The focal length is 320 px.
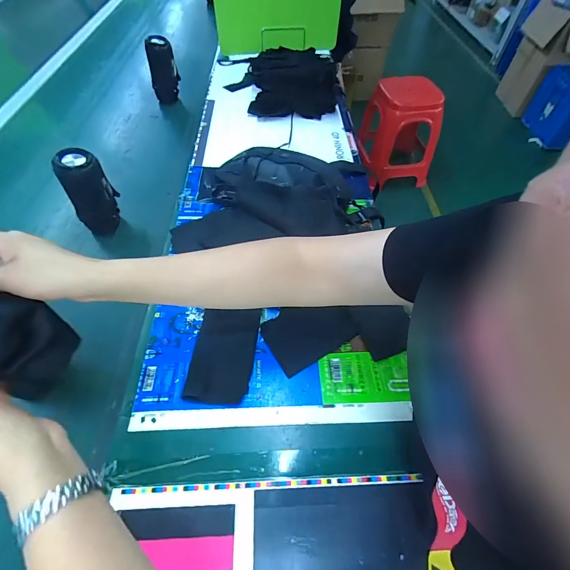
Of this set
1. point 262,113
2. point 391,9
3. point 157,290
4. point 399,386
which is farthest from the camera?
point 391,9

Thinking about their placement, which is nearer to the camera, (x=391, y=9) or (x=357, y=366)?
(x=357, y=366)

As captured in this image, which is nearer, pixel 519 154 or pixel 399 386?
pixel 399 386

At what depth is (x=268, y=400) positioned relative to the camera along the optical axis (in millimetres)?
413

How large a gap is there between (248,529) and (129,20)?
5.337 feet

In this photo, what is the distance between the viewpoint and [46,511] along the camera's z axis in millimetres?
228

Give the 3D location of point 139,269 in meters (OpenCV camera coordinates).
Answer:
(-0.147, -0.017, 0.320)

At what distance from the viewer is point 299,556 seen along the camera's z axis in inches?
12.88

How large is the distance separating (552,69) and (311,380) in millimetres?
2035

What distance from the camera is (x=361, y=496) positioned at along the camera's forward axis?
35.4 centimetres

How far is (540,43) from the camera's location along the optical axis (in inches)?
58.90

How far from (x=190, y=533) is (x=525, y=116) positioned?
2.248m

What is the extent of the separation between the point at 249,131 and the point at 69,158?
67.6 centimetres

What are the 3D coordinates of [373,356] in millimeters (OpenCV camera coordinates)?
(124, 99, 446)

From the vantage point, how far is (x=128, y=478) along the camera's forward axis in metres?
0.361

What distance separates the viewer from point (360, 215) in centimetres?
58.8

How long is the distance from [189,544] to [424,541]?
23.7 centimetres

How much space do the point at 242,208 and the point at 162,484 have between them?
0.401 metres

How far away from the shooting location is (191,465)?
1.214 feet

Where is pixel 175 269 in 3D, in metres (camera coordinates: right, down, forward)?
(-0.112, -0.017, 0.325)

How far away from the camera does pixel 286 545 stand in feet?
1.091

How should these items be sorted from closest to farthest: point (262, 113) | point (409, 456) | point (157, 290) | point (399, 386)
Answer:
point (157, 290)
point (409, 456)
point (399, 386)
point (262, 113)

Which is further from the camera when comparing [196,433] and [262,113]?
[262,113]
